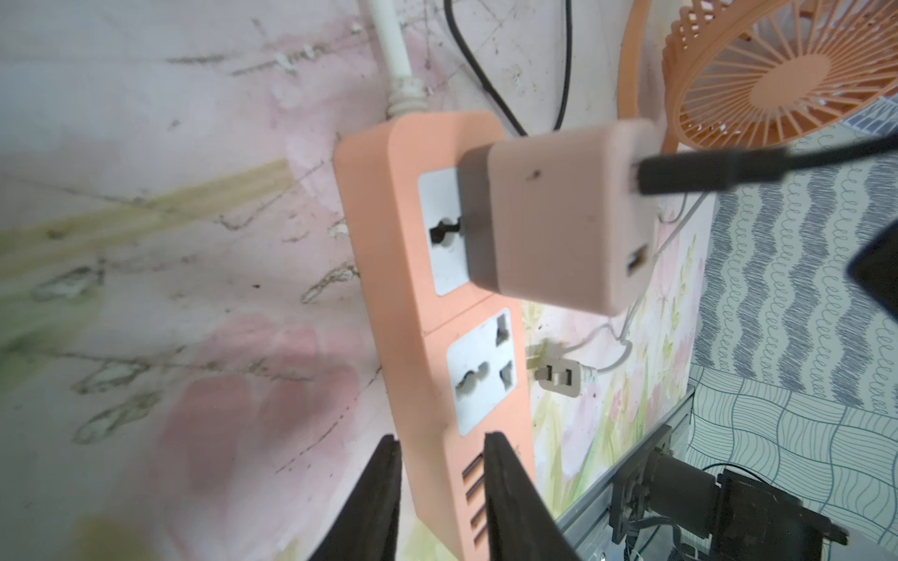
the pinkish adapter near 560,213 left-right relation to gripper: right
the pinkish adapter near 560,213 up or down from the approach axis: up
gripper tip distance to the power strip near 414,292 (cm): 4.7
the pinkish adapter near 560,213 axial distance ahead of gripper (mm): 7
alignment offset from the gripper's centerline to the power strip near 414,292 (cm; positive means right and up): [-0.8, 4.4]
